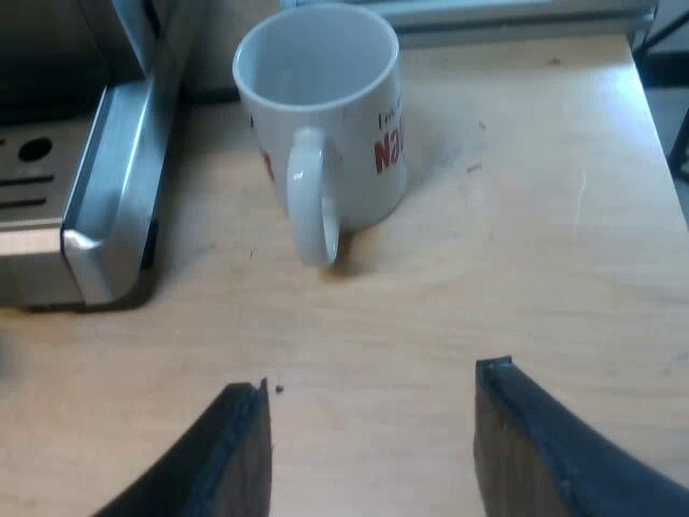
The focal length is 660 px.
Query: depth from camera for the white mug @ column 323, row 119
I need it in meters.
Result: 0.298 meters or so.
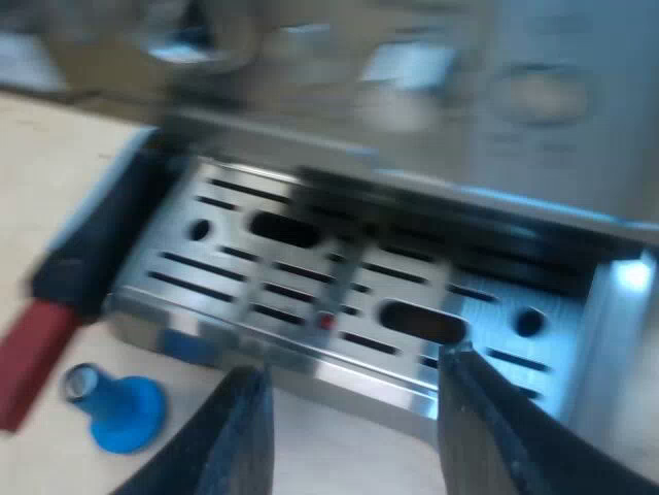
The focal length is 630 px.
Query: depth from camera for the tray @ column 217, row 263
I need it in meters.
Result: 0.408 meters or so.
